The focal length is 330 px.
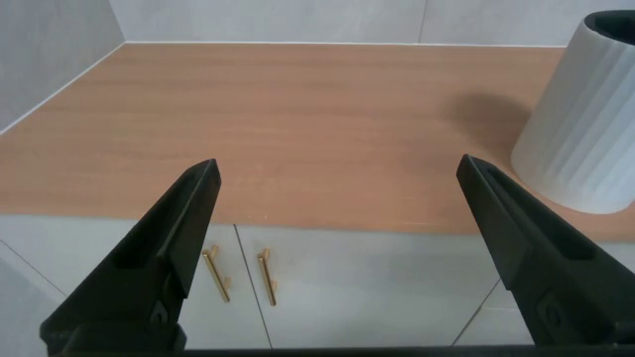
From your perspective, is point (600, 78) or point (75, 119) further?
point (75, 119)

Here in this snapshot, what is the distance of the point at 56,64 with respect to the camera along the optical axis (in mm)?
642

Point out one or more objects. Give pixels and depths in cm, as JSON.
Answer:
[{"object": "holder", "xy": [581, 113], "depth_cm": 33.2}]

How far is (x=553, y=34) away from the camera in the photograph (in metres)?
0.764

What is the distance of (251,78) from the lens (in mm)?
667

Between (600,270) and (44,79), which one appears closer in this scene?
(600,270)

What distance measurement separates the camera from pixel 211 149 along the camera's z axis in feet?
1.624

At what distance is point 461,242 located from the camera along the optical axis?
40.1 centimetres

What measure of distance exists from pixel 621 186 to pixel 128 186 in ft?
1.996

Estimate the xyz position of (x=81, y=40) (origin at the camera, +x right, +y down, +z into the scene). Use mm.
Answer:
(-517, -309, 701)

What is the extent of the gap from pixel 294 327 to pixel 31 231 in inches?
19.32

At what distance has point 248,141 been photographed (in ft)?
1.669

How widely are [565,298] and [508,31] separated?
891 millimetres

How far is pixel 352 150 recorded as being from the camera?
48.8 centimetres

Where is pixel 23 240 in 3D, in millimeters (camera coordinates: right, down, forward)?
(-421, 88, 455)

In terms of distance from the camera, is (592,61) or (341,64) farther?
(341,64)

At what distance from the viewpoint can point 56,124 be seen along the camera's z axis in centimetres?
55.6

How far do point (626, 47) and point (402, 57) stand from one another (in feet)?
1.632
